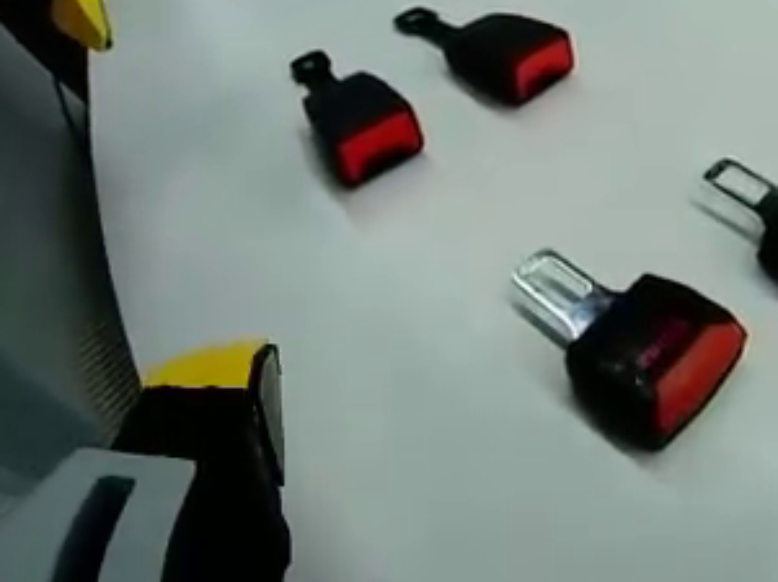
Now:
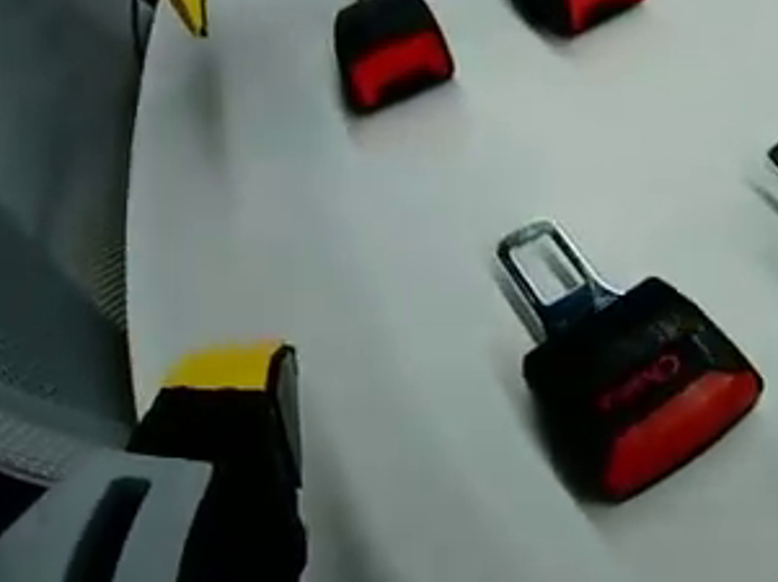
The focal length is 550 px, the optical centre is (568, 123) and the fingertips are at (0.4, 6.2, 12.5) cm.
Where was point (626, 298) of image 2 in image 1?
[629, 294]
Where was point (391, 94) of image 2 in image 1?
[373, 168]
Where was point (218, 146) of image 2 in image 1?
[209, 226]
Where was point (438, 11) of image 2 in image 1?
[406, 95]
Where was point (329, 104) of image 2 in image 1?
[316, 182]
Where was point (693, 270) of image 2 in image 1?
[666, 269]
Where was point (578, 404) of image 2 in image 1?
[613, 378]
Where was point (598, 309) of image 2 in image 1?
[606, 306]
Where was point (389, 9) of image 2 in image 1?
[355, 95]
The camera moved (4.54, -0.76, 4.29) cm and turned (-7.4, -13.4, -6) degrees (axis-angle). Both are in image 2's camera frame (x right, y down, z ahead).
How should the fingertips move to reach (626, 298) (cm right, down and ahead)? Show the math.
In image 1: (629, 294)
Lens distortion: small
Without the rotation = (629, 294) rotated by (7.4, 13.4, 6) degrees = (745, 237)
Parallax in x = 745 - 626 = 119 px
Pixels from centre = 745 - 568 = 177 px
Depth = (focal length · move right - pixels from centre · move ahead) / parallax = (550 · 4.54 - 177 · 4.29) / 119 = (2497 - 759.33) / 119 = 1737.67 / 119 = 14.6 cm
Right of the camera ≈ 1.6 cm
Down from the camera ≈ 4.9 cm
From the fingertips = (right, down, depth) - fingertips = (1.6, 4.9, 14.6) - (0.4, 6.2, 12.5) = (1.2, -1.3, 2.1) cm
Between the fingers? no
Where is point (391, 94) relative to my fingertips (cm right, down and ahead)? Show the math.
In image 1: (373, 168)
Lens distortion: small
Without the rotation = (373, 168) rotated by (7.4, 13.4, 6) degrees = (509, 83)
Parallax in x = 509 - 391 = 118 px
Pixels from centre = 509 - 568 = -59 px
Depth = (focal length · move right - pixels from centre · move ahead) / parallax = (550 · 4.54 - (-59) · 4.29) / 118 = (2497 - (-253.11)) / 118 = 2750.11 / 118 = 23.3 cm
Right of the camera ≈ -7.8 cm
Down from the camera ≈ -1.3 cm
From the fingertips = (right, down, depth) - fingertips = (-7.8, -1.3, 23.3) - (0.4, 6.2, 12.5) = (-8.2, -7.5, 10.8) cm
Between the fingers? no
